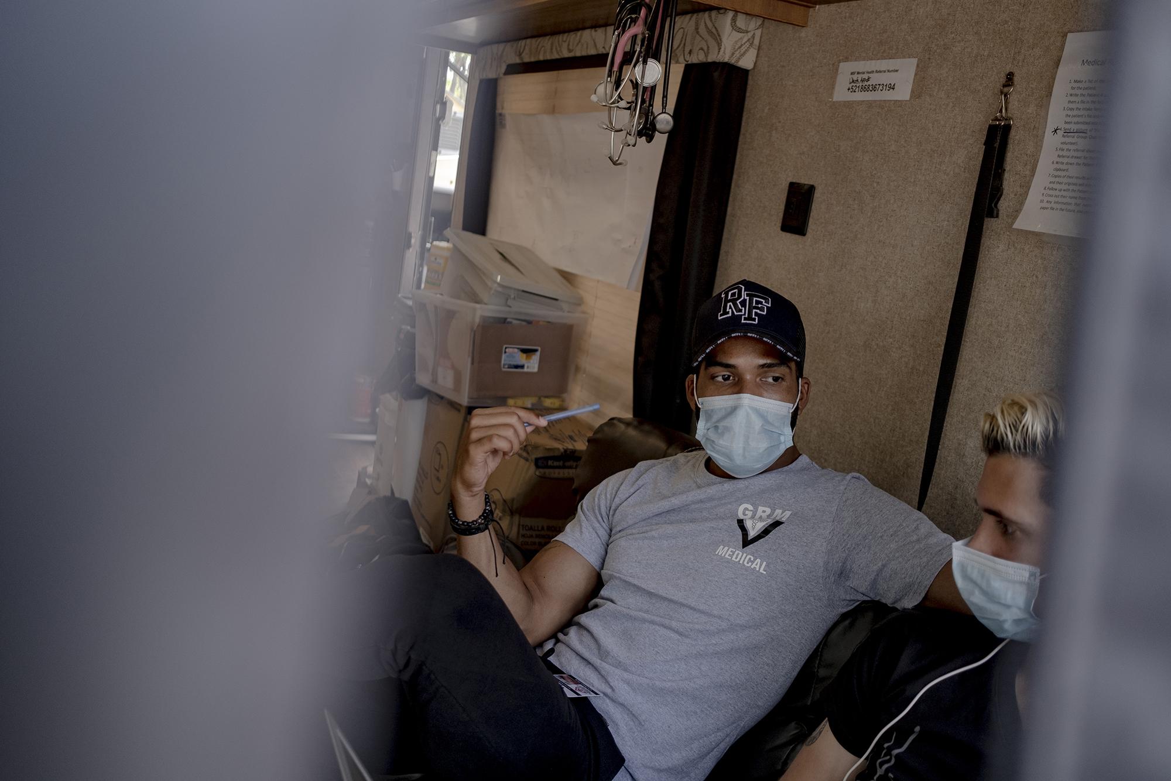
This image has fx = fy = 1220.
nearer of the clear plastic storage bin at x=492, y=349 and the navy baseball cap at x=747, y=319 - The navy baseball cap.
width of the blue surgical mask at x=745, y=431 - 0.5 ft.
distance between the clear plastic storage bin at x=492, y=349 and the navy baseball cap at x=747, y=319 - 3.9 ft.
